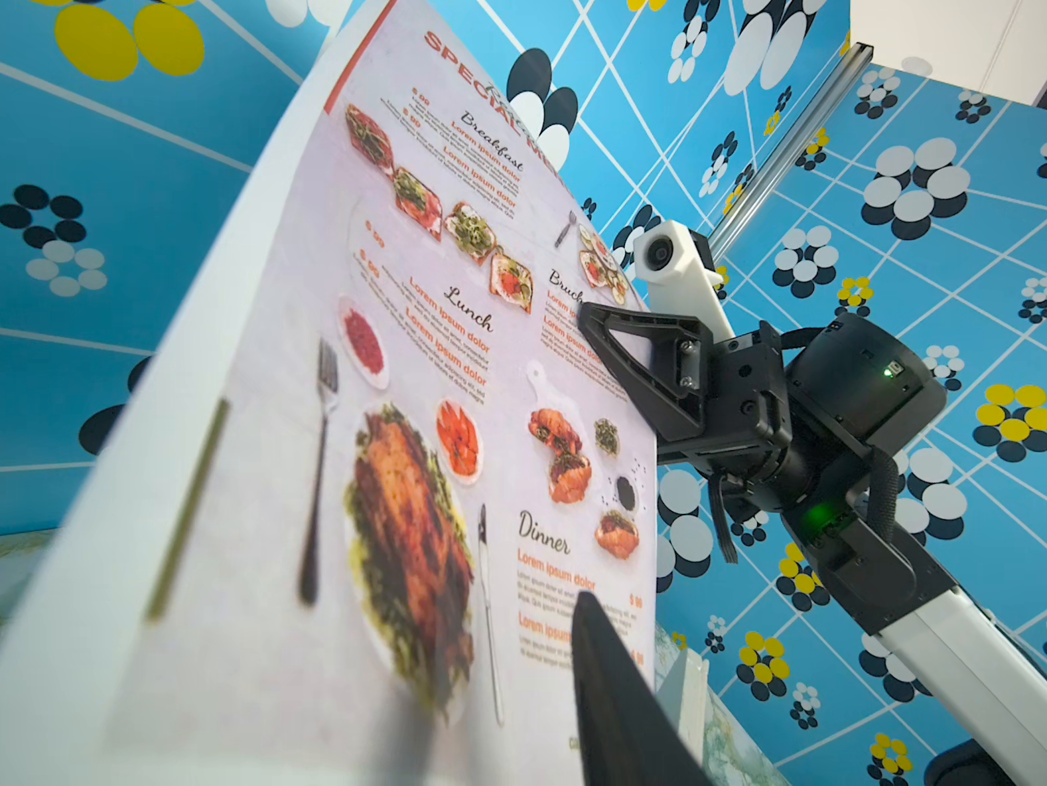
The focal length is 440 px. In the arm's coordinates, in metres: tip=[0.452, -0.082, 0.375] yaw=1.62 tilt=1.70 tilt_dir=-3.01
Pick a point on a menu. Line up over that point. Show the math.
Menu: pixel (430, 477)
Going straight down, the gripper lands at: (437, 692)
Offset right in the picture ≈ -0.020 m
Offset up in the picture ≈ 0.035 m
Picture right, in the arm's axes = (cos(yaw), sin(yaw)) = (cos(1.62), sin(1.62)) = (-0.049, 0.999)
Picture up, in the arm's axes = (-sin(yaw), cos(yaw)) = (-0.999, -0.049)
Move = offset right × picture right + offset up × picture up = -0.020 × (-0.049, 0.999) + 0.035 × (-0.999, -0.049) = (-0.034, -0.022) m
Target = tip + move = (0.452, -0.082) + (-0.034, -0.022) = (0.418, -0.104) m
Length of the move = √((-0.034)² + (-0.022)²) = 0.040 m
Lined up already (within 0.02 m)? 0.040 ≥ 0.02, so no
